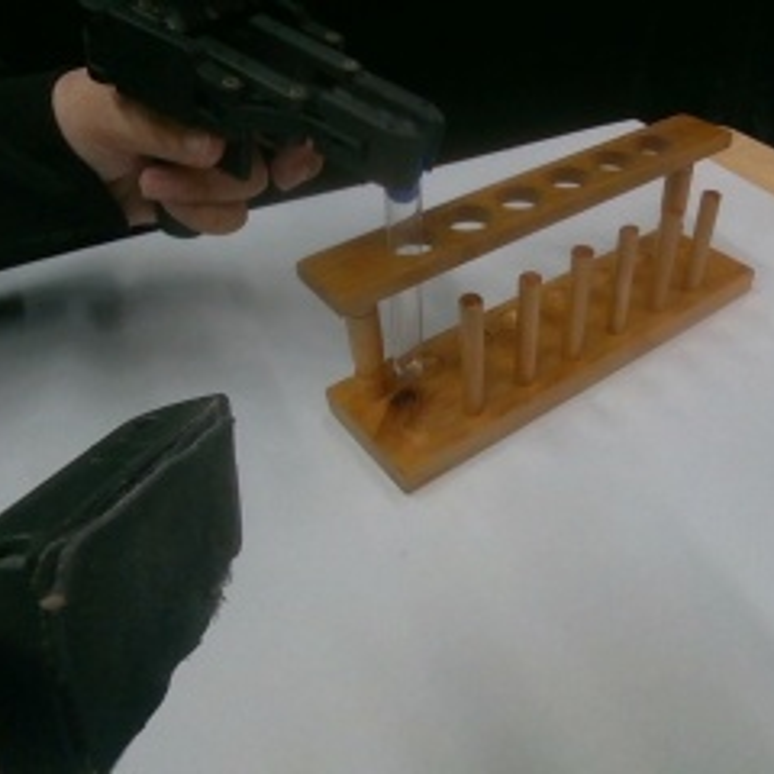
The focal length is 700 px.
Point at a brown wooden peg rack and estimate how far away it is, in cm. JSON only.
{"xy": [524, 349], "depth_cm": 31.3}
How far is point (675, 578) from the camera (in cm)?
26.5
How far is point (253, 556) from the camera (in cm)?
27.6
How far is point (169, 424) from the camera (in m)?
0.080
